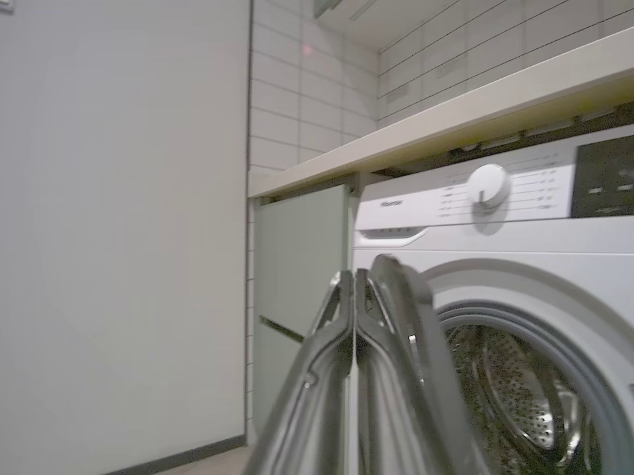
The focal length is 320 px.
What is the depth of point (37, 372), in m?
0.84
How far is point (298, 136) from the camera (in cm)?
122.4
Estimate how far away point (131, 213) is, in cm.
95.2
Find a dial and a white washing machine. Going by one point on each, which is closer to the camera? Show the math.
Dial: pixel (489, 182), depth: about 43.6 cm
White washing machine: pixel (588, 241), depth: about 34.9 cm
Compare the depths: 34.9 < 43.6
Closer: white washing machine
